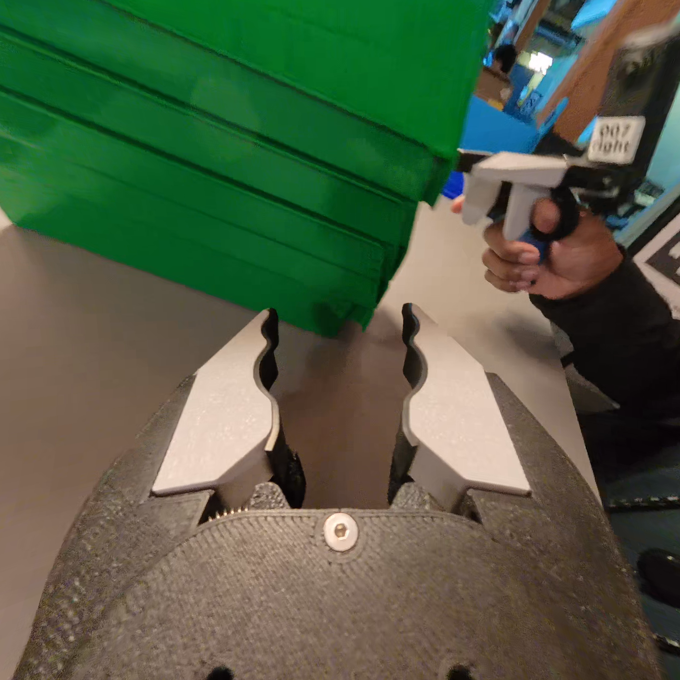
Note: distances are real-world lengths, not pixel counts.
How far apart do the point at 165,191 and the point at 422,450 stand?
193 millimetres

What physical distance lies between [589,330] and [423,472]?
333 mm

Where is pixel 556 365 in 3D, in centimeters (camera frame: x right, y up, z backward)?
(24.9, -2.9, -32.8)

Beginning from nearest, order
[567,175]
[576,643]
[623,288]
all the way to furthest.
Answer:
1. [576,643]
2. [567,175]
3. [623,288]

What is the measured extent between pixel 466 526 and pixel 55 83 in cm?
23.9

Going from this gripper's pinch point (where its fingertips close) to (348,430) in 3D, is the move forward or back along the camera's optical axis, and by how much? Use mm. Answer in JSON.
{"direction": "forward", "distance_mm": 46}

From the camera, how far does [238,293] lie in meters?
0.223

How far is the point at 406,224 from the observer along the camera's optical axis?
15.7cm

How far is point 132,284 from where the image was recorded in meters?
0.219

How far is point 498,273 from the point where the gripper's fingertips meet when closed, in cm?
20.9

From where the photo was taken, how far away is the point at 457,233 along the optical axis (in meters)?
0.485

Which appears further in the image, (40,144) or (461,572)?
(40,144)

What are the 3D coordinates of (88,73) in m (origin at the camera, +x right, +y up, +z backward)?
(-0.115, 0.122, -0.130)

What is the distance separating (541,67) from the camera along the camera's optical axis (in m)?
4.337

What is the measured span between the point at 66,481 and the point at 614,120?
45.0 cm

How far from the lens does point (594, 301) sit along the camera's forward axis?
0.281 m

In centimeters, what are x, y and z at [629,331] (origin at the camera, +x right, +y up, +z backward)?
(28.5, 0.9, -28.1)

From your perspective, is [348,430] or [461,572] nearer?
[461,572]

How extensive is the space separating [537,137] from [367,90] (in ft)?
2.611

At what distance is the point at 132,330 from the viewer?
0.639 feet

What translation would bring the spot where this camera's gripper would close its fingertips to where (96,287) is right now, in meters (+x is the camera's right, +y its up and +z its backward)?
(-0.177, 0.022, -0.055)

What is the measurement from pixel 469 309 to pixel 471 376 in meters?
0.286

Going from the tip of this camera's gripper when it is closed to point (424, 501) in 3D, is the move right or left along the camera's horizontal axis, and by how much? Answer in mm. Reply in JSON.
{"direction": "right", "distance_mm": 17}

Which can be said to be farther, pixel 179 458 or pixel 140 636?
pixel 179 458

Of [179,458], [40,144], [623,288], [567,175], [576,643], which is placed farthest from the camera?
[623,288]

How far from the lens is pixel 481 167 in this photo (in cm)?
19.6

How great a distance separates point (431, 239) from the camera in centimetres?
43.8
